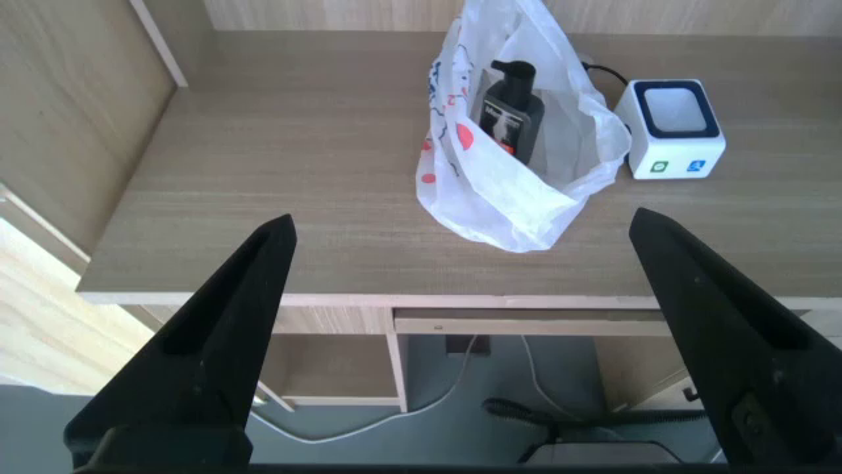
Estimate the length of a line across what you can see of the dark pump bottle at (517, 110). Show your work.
Actual span ≈ 6.2 cm
Endpoints: (483, 102), (542, 117)
Apparent span = √((542 - 483)² + (117 - 102)²) = 61 px
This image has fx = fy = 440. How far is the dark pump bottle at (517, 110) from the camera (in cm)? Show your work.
Depth = focal length × actual span / apparent span = 440 × 6.2 / 61 = 44.7 cm
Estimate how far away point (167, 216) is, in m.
0.479
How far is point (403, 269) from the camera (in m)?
0.443
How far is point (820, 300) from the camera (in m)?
0.438
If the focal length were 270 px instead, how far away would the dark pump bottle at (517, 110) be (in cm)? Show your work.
Depth = focal length × actual span / apparent span = 270 × 6.2 / 61 = 27.4 cm
